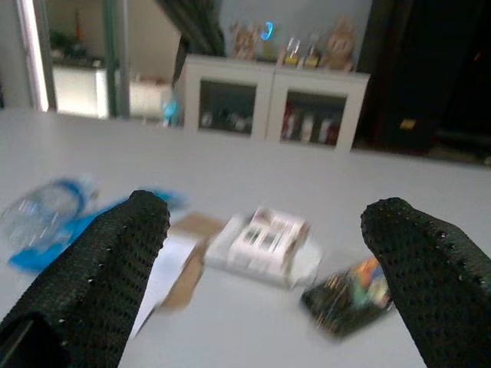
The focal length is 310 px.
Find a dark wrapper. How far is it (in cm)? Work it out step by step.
Position in the image: (349, 295)
Opposite edges: (335, 273), (364, 325)
Span in pixels = √((364 − 335)² + (325 − 273)²) = 60 px
Physical span ≈ 5.0 cm
Depth = focal length × physical span / span in pixels = 310 × 5.0 / 60 = 25.8 cm
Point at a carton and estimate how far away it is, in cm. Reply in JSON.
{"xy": [265, 238], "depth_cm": 33.4}
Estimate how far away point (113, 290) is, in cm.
6.6
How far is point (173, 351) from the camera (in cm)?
22.6
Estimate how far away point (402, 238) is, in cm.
8.4
